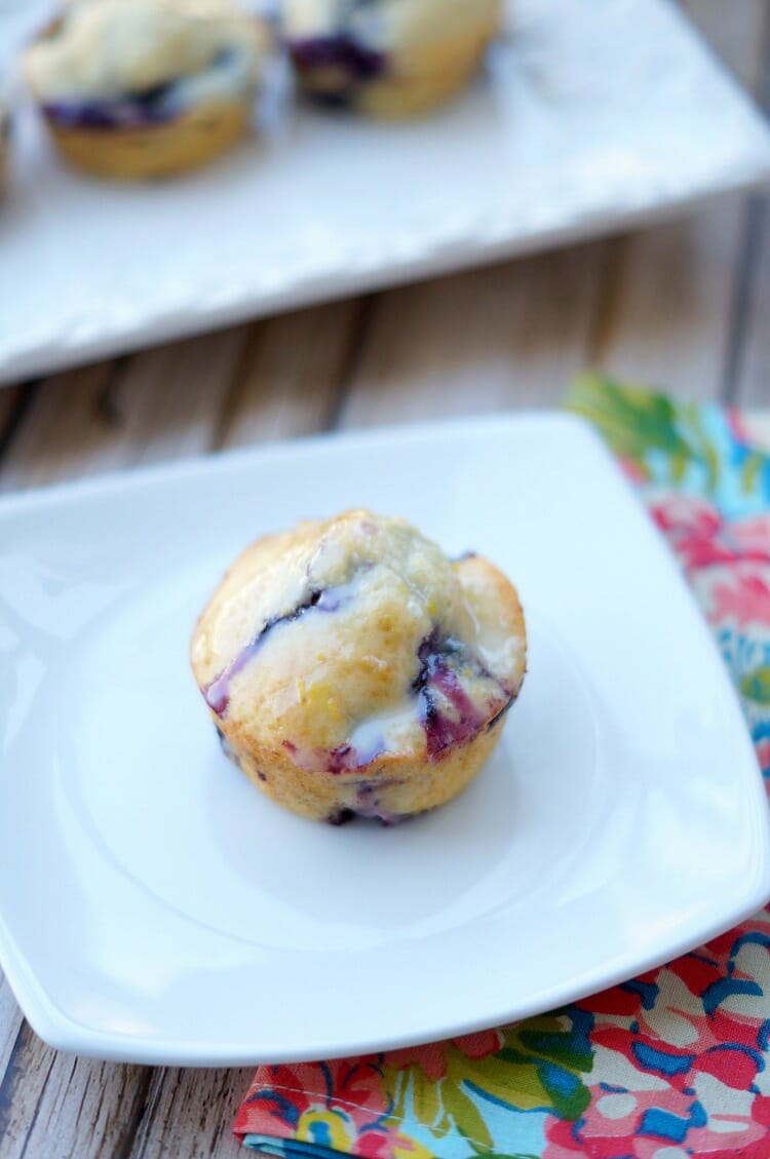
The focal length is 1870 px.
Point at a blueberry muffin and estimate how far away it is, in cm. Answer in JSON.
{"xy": [358, 667], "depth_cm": 38.6}
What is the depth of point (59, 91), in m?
0.574
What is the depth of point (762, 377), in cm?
57.4
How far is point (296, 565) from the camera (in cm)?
40.2
